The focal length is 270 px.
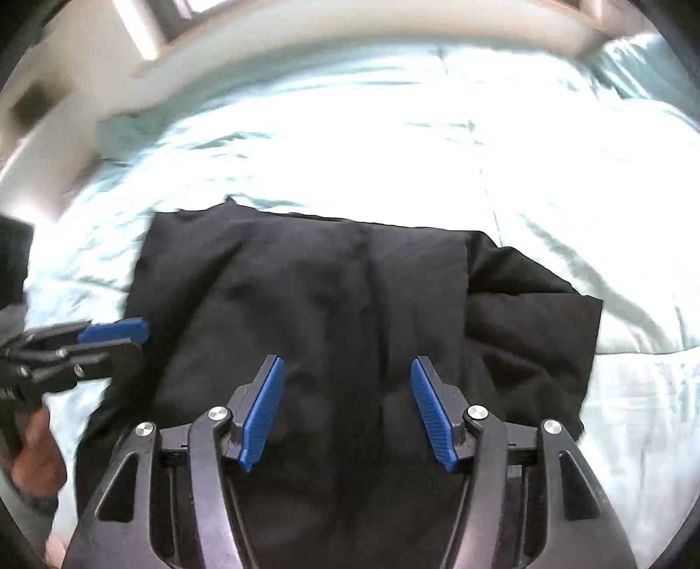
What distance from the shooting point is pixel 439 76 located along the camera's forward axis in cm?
29.6

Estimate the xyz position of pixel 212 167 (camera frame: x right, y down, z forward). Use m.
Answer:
(-0.194, -0.176, 0.311)

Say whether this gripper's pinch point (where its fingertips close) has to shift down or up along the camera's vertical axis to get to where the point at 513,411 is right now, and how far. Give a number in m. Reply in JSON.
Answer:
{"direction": "down", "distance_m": 0.038}

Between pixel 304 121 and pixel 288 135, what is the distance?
0.031 m

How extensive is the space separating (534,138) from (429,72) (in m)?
0.200

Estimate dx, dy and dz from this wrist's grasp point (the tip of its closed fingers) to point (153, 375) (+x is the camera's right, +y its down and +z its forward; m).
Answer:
(-0.140, 0.023, 0.014)

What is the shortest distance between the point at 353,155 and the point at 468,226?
0.148m

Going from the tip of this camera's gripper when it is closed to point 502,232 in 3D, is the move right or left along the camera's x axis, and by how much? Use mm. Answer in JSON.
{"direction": "right", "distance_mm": 136}

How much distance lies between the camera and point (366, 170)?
255mm

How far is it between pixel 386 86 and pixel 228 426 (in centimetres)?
42.5

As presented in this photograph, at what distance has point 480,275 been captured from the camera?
16.6 centimetres

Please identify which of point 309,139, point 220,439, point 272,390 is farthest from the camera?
point 309,139

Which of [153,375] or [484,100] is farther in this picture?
[484,100]

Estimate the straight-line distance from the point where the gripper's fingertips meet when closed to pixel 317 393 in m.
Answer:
0.028

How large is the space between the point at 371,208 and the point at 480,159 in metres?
0.144

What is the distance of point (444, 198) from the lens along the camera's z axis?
0.227 meters

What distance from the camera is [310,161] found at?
27.6cm

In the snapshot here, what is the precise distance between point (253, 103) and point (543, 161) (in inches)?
17.38

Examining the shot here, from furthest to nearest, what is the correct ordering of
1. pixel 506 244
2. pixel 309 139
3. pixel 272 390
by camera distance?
pixel 309 139, pixel 506 244, pixel 272 390

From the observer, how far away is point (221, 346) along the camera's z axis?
15.2 centimetres

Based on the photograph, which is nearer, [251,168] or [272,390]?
[272,390]

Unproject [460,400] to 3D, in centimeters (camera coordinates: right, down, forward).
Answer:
(3.8, 3.7, 7.9)

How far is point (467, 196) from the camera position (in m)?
0.224

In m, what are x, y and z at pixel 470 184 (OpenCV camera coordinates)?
(0.123, -0.108, 0.230)

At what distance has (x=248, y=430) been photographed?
6.7 cm

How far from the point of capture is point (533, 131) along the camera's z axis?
24.2 centimetres
